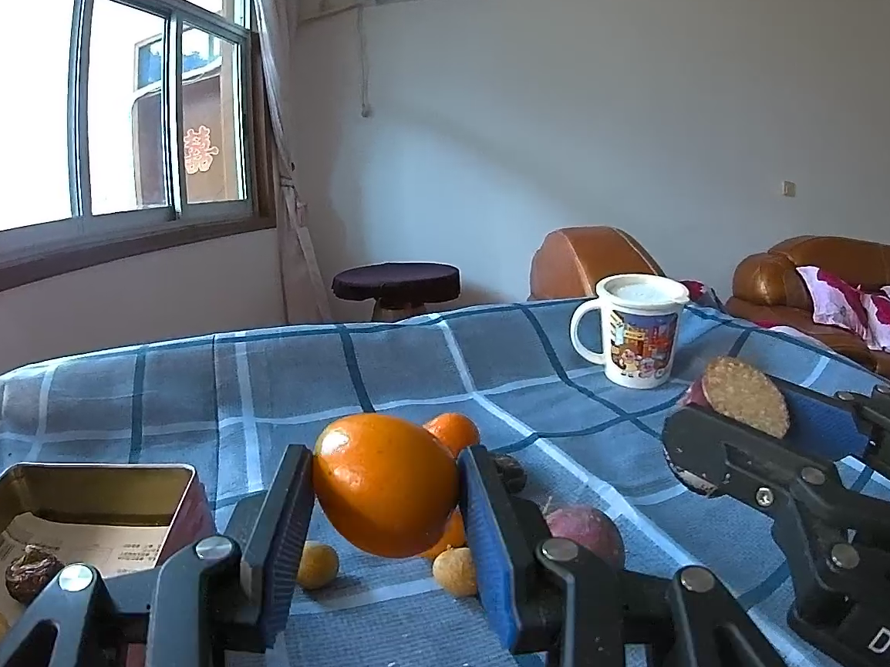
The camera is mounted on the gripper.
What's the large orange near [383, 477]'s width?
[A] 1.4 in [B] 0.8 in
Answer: [A] 1.4 in
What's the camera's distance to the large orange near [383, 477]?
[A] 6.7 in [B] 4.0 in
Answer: [B] 4.0 in
